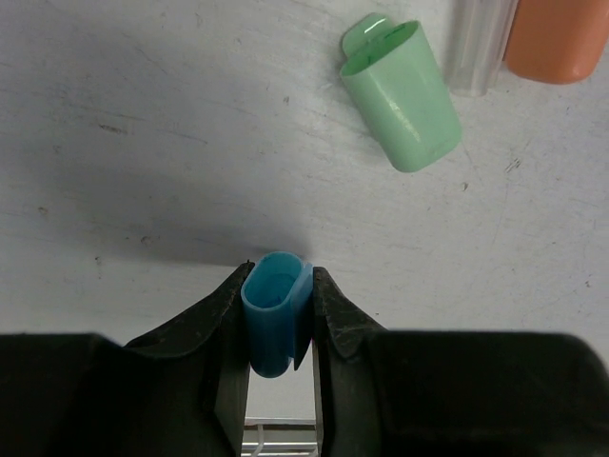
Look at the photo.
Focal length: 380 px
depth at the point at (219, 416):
81 mm
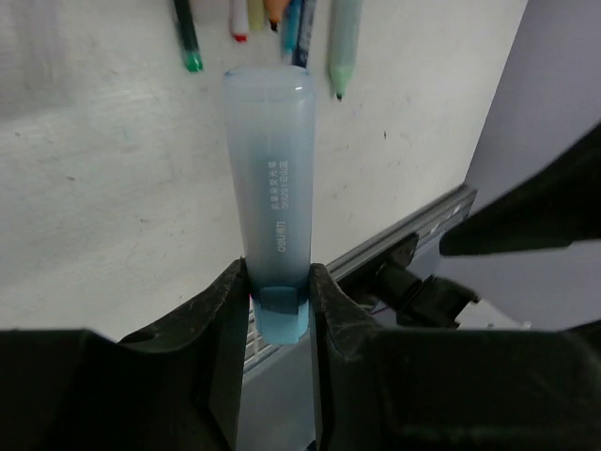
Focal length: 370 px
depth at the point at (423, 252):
682 mm
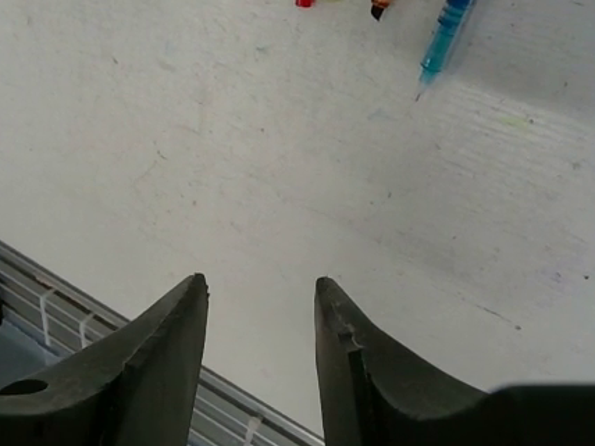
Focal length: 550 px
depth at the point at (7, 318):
525 mm
